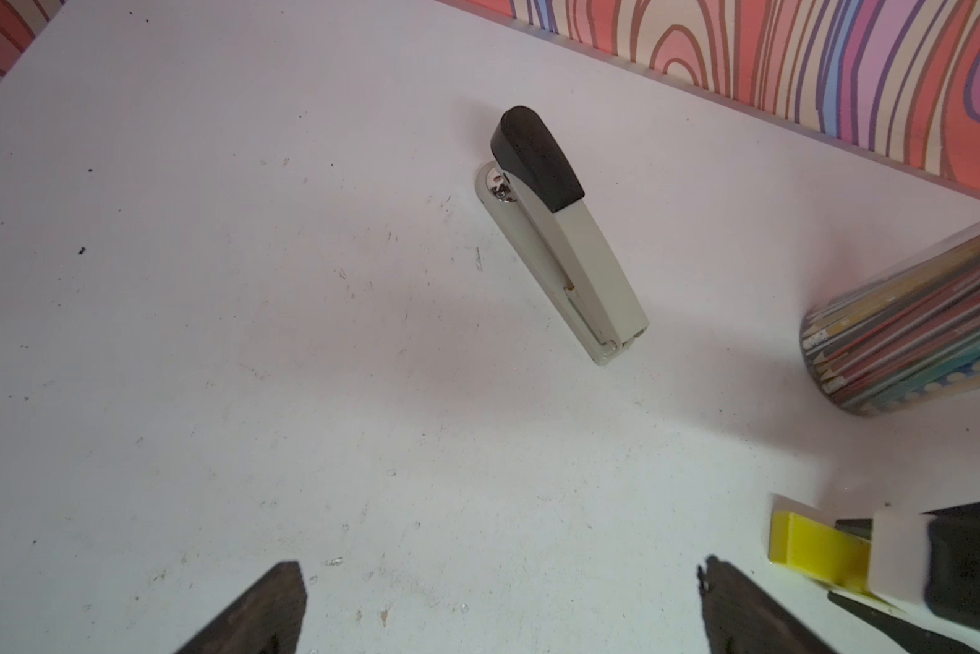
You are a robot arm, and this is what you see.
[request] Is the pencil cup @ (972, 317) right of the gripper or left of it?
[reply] right
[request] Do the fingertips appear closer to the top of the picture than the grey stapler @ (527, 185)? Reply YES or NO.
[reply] NO
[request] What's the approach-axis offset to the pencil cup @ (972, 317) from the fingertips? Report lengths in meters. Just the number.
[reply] 0.13
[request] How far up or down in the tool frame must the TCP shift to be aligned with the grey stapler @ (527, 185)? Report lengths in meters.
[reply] up by 0.06
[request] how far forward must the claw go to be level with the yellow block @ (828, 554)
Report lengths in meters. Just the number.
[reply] 0.10
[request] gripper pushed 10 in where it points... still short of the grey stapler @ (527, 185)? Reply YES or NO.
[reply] NO
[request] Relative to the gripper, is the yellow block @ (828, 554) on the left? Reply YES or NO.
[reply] NO
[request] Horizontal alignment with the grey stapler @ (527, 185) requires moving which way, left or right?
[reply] right
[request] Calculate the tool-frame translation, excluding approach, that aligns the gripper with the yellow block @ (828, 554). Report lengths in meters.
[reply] right by 0.19, down by 0.12
